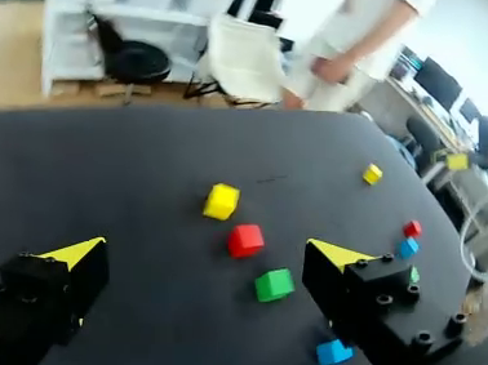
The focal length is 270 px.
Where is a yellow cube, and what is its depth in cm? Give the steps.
Position in the image: (222, 201)
Endpoints: (216, 218), (228, 186)
Apparent size = sqrt((228 - 216)^2 + (218 - 186)^2) = 34 px
Real size ≈ 4.4 cm
Distance = focal length * real size / apparent size = 270 * 4.4 / 34 = 34.9 cm
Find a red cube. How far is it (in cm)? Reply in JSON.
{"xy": [245, 241], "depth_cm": 30.5}
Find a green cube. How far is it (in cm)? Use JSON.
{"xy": [274, 285], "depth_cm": 27.2}
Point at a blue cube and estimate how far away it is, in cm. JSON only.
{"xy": [331, 354], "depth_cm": 22.1}
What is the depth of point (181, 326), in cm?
23.5
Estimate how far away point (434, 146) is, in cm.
126.4
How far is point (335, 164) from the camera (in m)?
0.552
